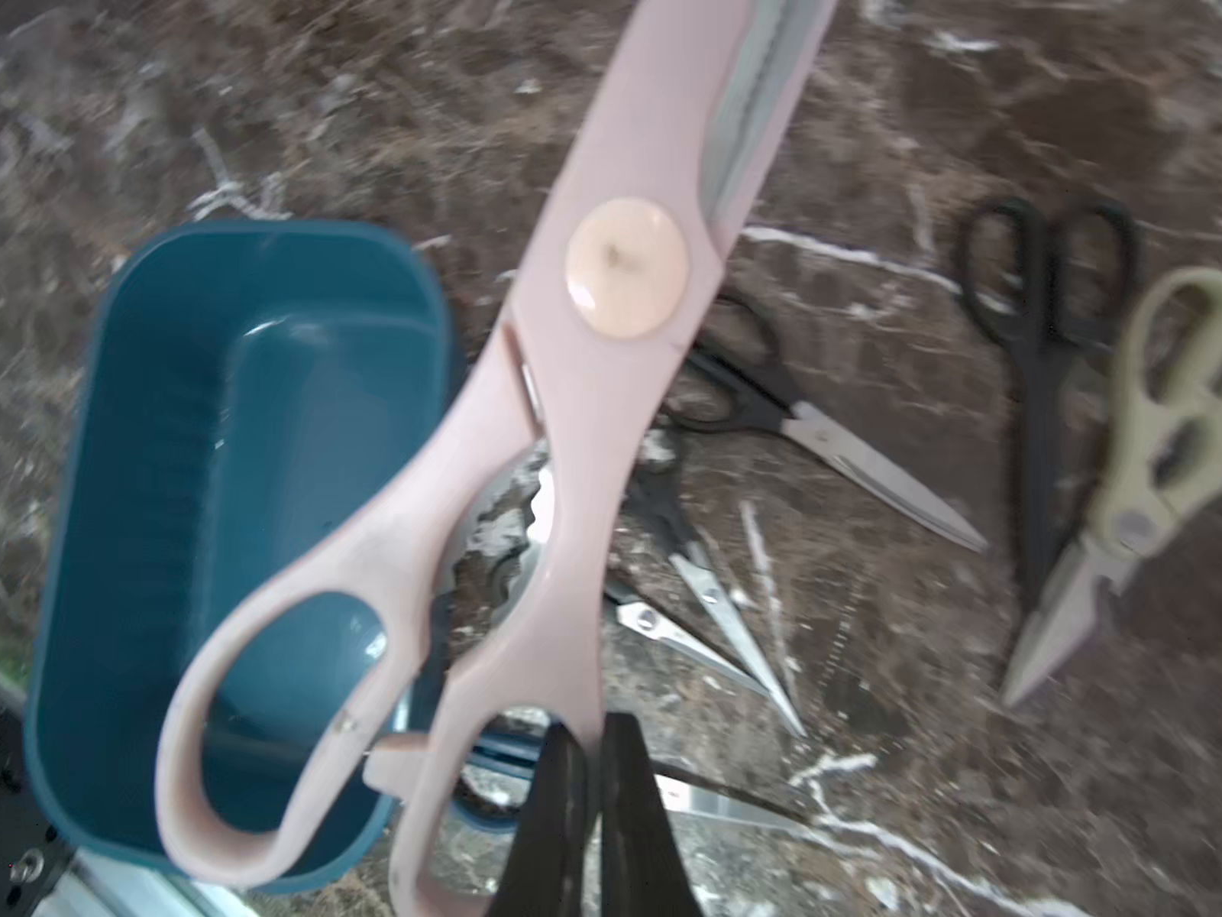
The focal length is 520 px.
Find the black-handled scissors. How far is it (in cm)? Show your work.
Position in the image: (1043, 335)
Endpoints: (1041, 589), (1047, 218)
Size in pixels = sqrt((1047 - 1041)^2 + (589 - 218)^2) = 371 px
Real size: about 15.6 cm
Depth = focal length * real size / size in pixels = 520 * 15.6 / 371 = 21.9 cm
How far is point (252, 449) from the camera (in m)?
0.276
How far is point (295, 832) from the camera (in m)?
0.092
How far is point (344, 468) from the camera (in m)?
0.268
